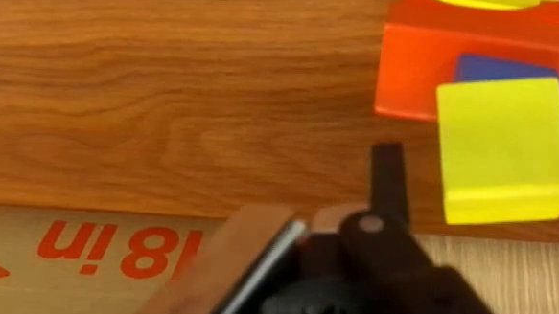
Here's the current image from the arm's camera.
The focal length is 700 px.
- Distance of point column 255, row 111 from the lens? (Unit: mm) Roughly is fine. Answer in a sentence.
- From the lens, point column 255, row 111 is about 324 mm away.
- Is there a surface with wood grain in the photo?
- Yes, there is a brown wood-grain surface.
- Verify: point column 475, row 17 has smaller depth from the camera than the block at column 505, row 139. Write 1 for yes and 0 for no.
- 0
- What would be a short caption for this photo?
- Gripper near colourful blocks
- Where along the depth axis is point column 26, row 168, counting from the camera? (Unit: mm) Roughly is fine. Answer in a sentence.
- The distance from the camera to point column 26, row 168 is 363 mm.
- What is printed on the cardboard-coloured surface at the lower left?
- Large red-orange lettering, upside down
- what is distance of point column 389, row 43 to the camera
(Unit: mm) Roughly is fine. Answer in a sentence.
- The z-distance from the camera to point column 389, row 43 is 199 mm.
